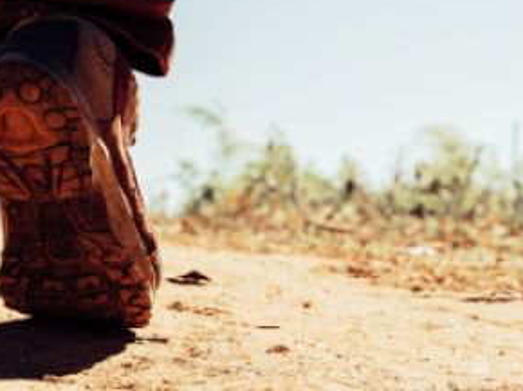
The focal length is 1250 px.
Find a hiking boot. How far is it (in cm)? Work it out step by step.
Position in the image: (62, 172)
Opposite edges: (29, 20), (94, 319)
Apparent span = √((94 − 29)² + (319 − 20)²) = 306 px
Real span ≈ 23.0 cm
Depth = focal length × real span ÷ apparent span = 1250 × 23.0 ÷ 306 = 94.0 cm
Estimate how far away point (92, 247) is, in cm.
94.6
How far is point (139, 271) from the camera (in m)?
0.966
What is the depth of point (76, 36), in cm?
94.6
